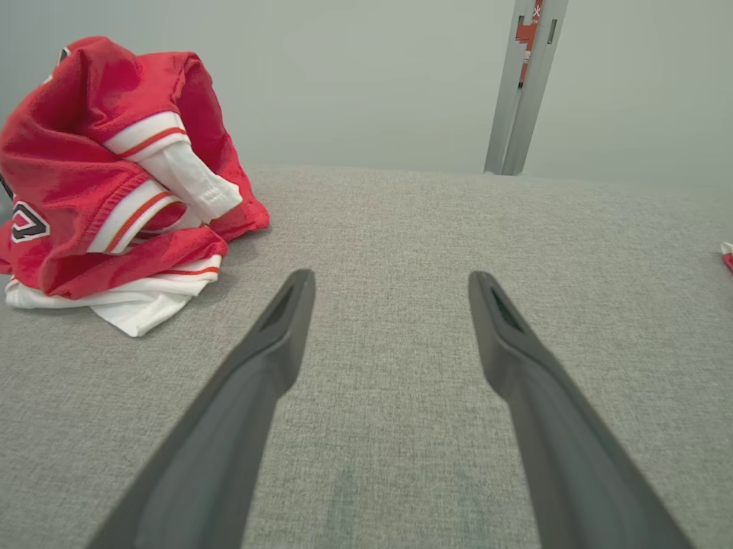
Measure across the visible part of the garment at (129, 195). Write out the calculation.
True span ~ 17.2 cm
Endpoints: (107, 320), (156, 53)
Span in the image = sqrt((156 - 107)**2 + (320 - 53)**2) = 271 px
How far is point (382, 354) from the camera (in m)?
0.204
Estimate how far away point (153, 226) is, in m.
0.231
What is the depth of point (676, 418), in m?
0.176
